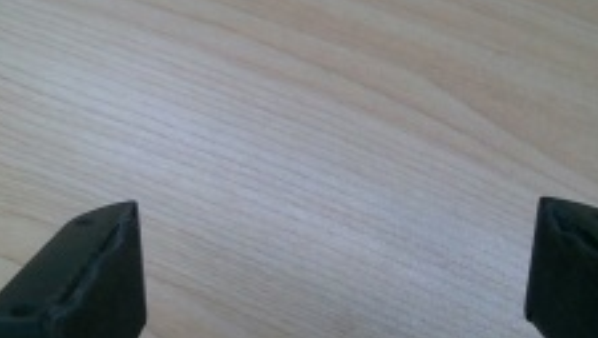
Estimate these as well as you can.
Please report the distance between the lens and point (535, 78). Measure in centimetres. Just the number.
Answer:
19.1
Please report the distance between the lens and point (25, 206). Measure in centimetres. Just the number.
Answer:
16.5
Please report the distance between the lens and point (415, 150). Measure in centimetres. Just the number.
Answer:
17.7
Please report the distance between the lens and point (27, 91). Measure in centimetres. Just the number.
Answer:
18.4
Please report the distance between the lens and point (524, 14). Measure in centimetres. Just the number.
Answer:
20.4
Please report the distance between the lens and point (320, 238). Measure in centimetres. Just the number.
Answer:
16.3
